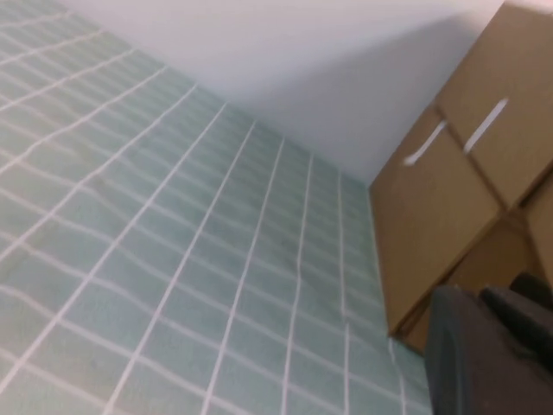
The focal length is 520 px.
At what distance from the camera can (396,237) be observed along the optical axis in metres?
0.549

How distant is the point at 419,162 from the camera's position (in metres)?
0.599

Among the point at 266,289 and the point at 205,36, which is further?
the point at 205,36

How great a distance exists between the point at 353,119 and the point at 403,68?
8.8cm

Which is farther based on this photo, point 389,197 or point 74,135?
point 389,197

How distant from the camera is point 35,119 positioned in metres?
0.437

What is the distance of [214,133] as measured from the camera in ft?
2.002

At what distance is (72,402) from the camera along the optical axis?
9.99 inches

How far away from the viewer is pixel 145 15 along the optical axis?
67.4cm

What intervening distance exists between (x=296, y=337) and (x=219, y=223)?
127 millimetres

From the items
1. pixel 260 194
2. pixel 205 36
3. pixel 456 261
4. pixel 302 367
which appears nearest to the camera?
pixel 302 367

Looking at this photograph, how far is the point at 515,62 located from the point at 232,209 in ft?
1.003

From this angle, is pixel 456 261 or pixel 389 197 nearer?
pixel 456 261

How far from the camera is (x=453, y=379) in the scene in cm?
9.1

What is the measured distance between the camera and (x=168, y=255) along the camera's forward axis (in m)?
0.382

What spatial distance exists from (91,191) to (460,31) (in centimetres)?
48.7

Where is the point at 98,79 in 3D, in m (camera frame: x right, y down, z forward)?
(-0.184, -0.144, 0.564)

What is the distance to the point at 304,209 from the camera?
569 mm

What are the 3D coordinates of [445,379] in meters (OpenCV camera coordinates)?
(0.034, 0.032, 0.102)

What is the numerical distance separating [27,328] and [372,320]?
0.927 ft

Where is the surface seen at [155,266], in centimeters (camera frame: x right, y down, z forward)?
(-8.0, 3.6, 36.4)

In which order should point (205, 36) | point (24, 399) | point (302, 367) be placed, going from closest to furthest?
point (24, 399), point (302, 367), point (205, 36)

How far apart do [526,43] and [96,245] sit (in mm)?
435
